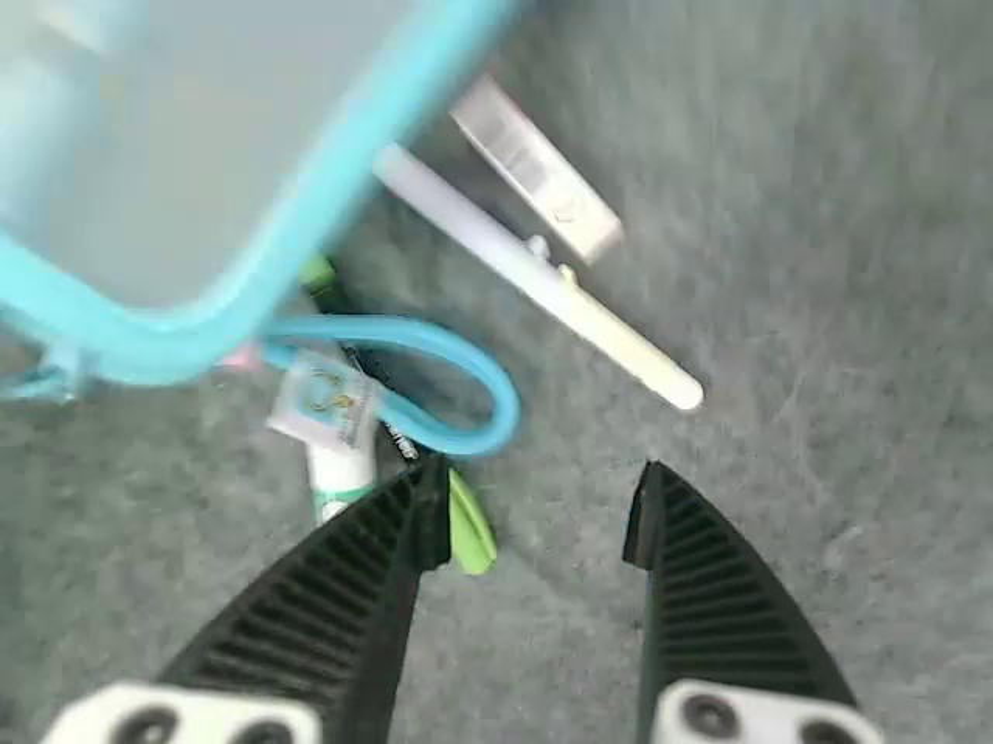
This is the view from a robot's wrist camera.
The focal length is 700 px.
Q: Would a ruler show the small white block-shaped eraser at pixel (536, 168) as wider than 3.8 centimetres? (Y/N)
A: N.
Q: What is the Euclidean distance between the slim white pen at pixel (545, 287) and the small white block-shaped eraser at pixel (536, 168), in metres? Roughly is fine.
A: About 0.04 metres.
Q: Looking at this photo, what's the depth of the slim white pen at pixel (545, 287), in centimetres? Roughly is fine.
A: About 23 centimetres.
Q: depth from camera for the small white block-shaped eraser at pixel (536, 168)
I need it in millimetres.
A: About 224 millimetres.
